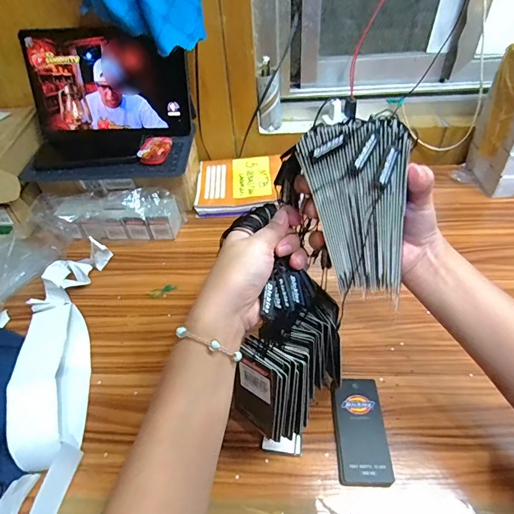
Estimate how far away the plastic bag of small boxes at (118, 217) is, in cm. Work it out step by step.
Edges: (34, 214), (182, 214)
Physical size ≈ 24.7 cm
Apparent size = 182 - 34 = 148 px
Focal length ≈ 380 px
Depth = focal length · physical size / apparent size = 380 · 24.7 / 148 = 63.4 cm
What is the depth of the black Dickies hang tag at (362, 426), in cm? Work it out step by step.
Edges: (357, 379), (367, 486)
Physical size ≈ 11.8 cm
Apparent size = √((367 - 357)² + (486 - 379)²) = 107 px
Depth = focal length · physical size / apparent size = 380 · 11.8 / 107 = 41.9 cm
